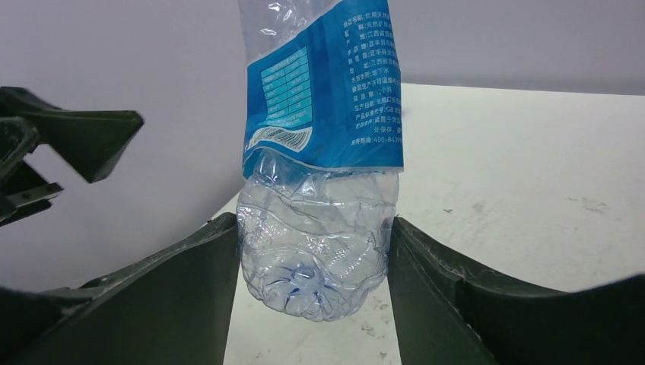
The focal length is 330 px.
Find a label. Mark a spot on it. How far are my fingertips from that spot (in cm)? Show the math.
Where the fingertips would meet: at (313, 222), depth ≈ 14.9 cm
Label: at (323, 110), depth ≈ 12.3 cm
Forward = object depth − fingertip depth = 12.3 − 14.9 = -2.6 cm
Right of the fingertips ≈ 0.4 cm
Down from the fingertips ≈ -4.5 cm
Straight-line distance = √(forward² + right² + down²) = √((-2.6)² + 0.4² + (-4.5)²) = 5.2 cm
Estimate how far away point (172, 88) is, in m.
0.654
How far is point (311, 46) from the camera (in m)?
0.127
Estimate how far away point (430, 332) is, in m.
0.089
